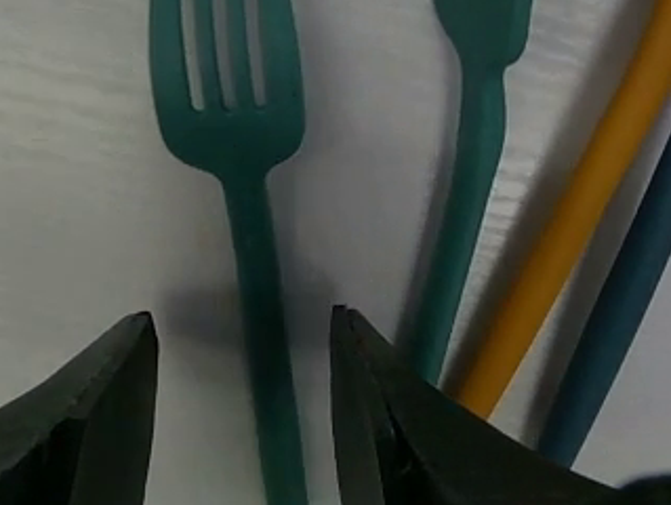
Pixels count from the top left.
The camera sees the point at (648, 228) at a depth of 13.9 cm.
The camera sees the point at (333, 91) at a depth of 13.7 cm.
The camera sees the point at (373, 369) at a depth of 11.1 cm.
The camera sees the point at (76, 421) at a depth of 9.2 cm.
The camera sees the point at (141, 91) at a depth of 13.6 cm.
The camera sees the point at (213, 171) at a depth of 13.1 cm.
